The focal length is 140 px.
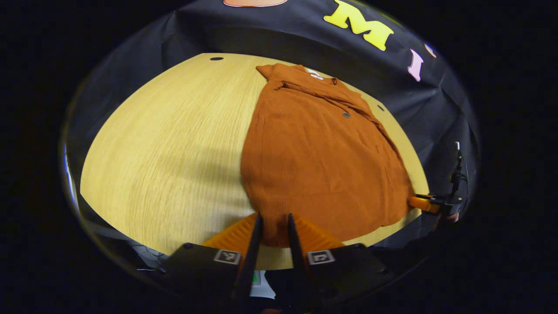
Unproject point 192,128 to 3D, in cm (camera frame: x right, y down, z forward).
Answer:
(-11.9, -5.0, 16.4)

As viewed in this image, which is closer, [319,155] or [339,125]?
[319,155]

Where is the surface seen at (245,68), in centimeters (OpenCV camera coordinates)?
(-9.5, -30.2, 31.8)

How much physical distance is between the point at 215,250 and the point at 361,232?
183 millimetres

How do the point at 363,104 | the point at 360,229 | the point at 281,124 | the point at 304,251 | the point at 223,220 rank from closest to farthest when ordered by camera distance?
the point at 304,251 → the point at 223,220 → the point at 360,229 → the point at 281,124 → the point at 363,104

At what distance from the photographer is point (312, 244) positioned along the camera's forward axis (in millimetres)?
80

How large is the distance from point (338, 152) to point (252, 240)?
7.37 inches

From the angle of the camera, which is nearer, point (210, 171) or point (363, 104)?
point (210, 171)

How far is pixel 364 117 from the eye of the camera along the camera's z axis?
0.328 meters

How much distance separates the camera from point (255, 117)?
0.203 metres

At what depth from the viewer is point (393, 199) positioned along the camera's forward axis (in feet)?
0.629

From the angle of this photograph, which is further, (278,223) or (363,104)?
(363,104)

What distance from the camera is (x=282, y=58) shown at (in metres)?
0.453

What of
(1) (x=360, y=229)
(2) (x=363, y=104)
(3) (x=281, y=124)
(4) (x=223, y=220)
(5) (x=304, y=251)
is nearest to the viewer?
(5) (x=304, y=251)

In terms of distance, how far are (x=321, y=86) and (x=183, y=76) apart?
0.379m

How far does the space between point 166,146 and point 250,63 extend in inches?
16.32

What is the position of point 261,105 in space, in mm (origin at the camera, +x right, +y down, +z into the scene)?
(-29, -105, 222)

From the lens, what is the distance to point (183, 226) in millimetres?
100

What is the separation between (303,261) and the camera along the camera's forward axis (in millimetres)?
63

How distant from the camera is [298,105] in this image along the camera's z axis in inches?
9.89

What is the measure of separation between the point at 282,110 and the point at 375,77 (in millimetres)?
640

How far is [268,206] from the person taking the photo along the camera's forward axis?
0.455 ft

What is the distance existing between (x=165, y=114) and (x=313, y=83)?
1.199ft
